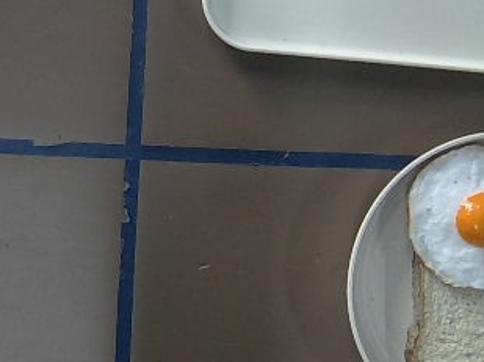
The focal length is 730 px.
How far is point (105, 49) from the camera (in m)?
0.467
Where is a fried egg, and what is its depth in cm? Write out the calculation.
Pixel: (478, 204)
Edge pixels: (478, 146), (478, 287)
Size in the image = 287 - 146 = 141 px
Actual size ≈ 8.9 cm
Distance from the camera = focal length · actual size / size in the image = 730 · 8.9 / 141 = 46.1 cm
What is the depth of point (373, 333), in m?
0.472
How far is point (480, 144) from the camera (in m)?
0.467
